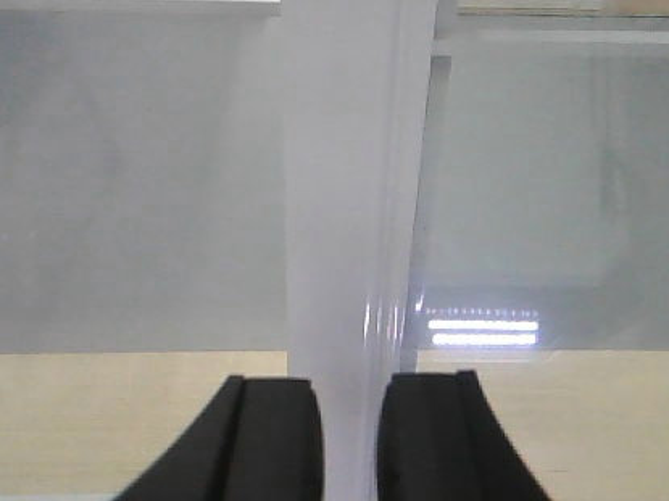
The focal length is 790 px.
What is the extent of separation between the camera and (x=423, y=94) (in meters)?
0.41

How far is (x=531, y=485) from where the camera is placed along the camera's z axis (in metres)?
0.09

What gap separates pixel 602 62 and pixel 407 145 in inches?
4.98

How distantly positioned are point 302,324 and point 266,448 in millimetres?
413

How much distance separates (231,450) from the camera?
9.7 centimetres

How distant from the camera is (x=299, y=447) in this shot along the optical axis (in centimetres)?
9.8

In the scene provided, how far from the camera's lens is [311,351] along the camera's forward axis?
1.711 ft

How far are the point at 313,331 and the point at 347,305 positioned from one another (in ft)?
0.10

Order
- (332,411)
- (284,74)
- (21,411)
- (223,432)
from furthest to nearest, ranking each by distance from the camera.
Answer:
(21,411)
(332,411)
(284,74)
(223,432)

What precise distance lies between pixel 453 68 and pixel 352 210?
0.10 metres

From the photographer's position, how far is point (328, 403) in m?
0.55

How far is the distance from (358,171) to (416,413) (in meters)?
0.34

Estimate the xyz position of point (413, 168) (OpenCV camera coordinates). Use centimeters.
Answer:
(4.3, -4.5, 43.9)

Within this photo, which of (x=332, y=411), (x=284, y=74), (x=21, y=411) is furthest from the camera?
(x=21, y=411)

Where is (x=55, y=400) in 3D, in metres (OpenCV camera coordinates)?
(-0.359, 0.193, 1.048)

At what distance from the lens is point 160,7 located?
0.45 m

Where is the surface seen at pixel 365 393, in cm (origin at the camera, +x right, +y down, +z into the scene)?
(2.0, 9.7, 54.3)

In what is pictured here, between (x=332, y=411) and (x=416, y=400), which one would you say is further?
(x=332, y=411)

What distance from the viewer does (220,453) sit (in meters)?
0.10

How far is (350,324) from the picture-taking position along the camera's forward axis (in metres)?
0.51

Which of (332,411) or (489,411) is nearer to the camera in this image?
(489,411)

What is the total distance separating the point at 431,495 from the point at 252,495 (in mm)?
20

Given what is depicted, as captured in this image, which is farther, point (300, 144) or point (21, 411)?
point (21, 411)
